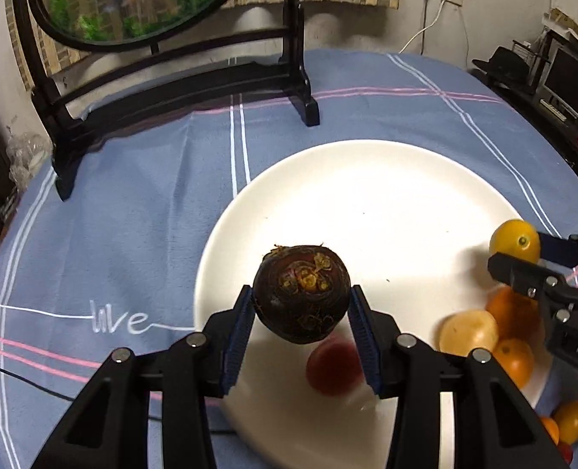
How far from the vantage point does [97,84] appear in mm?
216

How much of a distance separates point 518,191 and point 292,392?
29.6 cm

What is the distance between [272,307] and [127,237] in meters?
0.163

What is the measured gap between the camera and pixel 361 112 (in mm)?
288

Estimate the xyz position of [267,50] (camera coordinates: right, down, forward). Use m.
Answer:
(-0.083, -0.661, 0.767)

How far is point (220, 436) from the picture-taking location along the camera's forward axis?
11.1 centimetres

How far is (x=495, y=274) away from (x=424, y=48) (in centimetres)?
110.7

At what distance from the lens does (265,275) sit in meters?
0.108

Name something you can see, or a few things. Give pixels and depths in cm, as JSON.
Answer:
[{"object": "blue checked tablecloth", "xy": [130, 218], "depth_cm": 20.5}, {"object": "large white plate", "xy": [363, 193], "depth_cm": 20.2}, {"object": "red fruit", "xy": [333, 371], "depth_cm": 11.4}, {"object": "pale yellow fruit", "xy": [467, 333], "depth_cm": 11.1}, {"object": "dark purple mangosteen", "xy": [301, 293], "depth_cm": 10.2}, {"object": "black wooden stand", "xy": [181, 95], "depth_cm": 27.6}]

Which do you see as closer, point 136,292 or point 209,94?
point 136,292

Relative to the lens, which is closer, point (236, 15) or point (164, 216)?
point (164, 216)

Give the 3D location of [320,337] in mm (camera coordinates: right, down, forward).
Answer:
(13, 44, 105)

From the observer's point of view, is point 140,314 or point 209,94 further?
point 209,94

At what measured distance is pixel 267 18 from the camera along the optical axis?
662mm

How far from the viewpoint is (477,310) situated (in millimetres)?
119

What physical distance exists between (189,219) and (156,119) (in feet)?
0.696

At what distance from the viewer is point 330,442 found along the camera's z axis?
0.107m

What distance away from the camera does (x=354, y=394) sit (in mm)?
127
